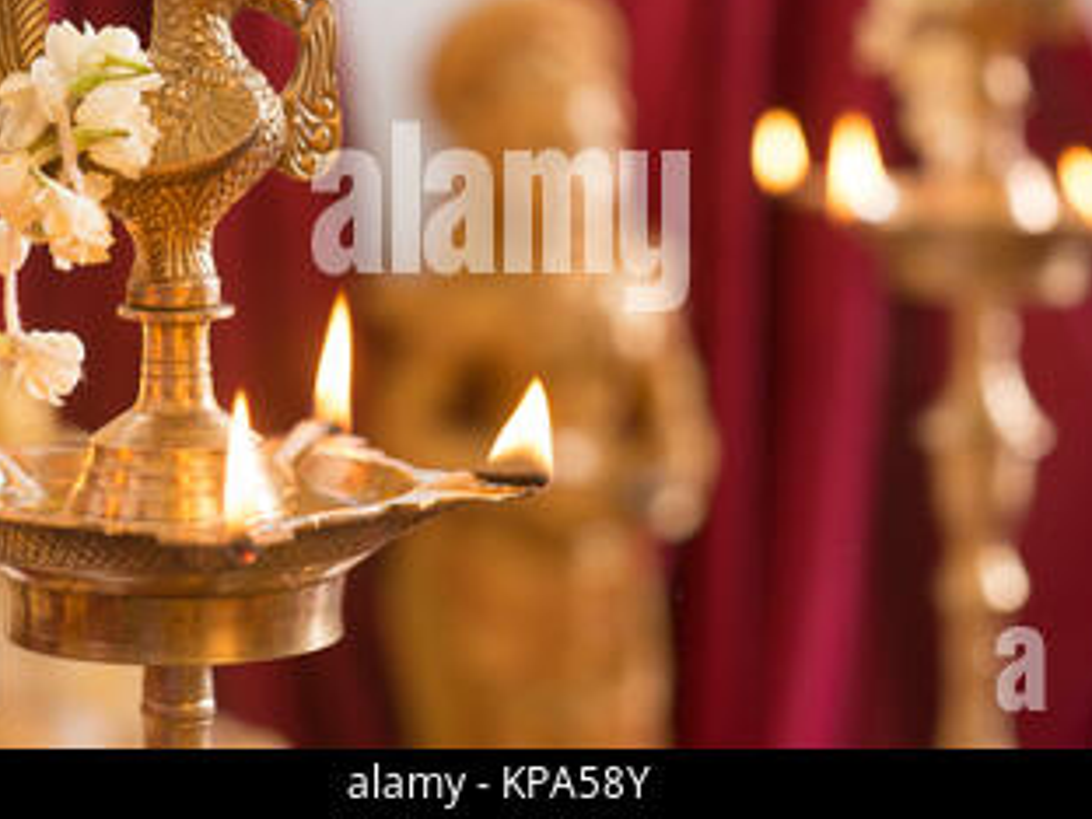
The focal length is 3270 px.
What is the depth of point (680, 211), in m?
1.586
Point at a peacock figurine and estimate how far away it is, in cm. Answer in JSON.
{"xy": [197, 113], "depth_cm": 72.0}
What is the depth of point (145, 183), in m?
0.717
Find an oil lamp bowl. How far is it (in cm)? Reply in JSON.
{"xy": [194, 565], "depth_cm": 68.4}
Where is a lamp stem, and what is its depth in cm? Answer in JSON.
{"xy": [981, 512], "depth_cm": 133.1}
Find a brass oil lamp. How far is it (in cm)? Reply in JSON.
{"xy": [971, 204], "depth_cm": 131.0}
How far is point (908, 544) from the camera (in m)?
1.709
